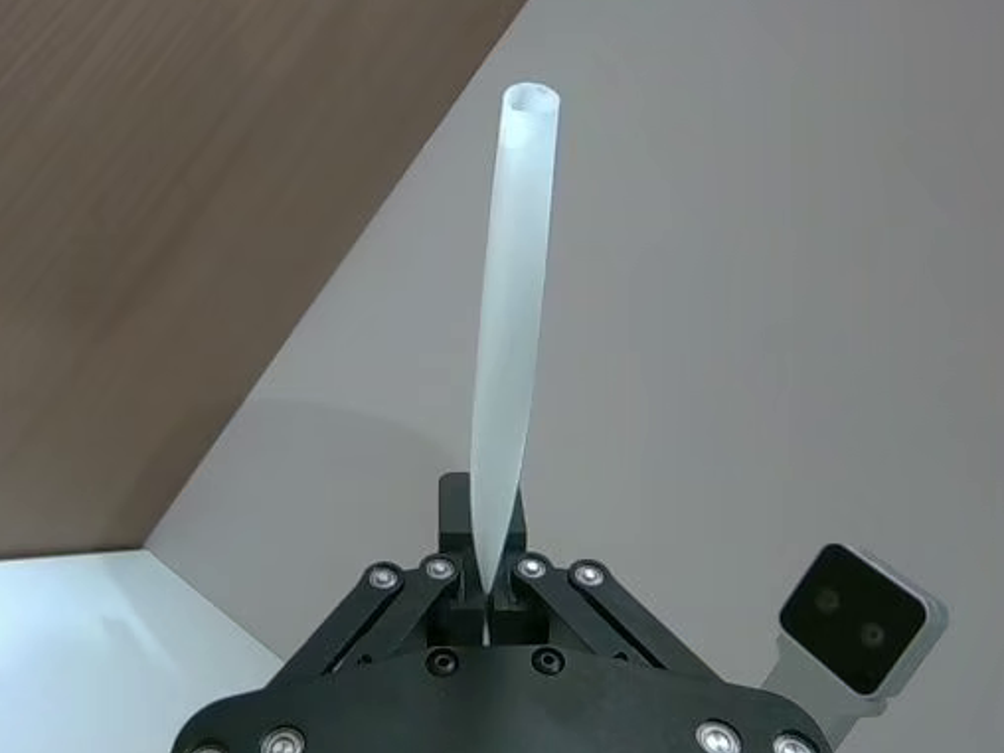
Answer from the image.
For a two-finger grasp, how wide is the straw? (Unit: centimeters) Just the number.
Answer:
1.2
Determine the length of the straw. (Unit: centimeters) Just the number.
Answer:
10.3
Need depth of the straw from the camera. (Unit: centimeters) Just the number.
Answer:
15.8
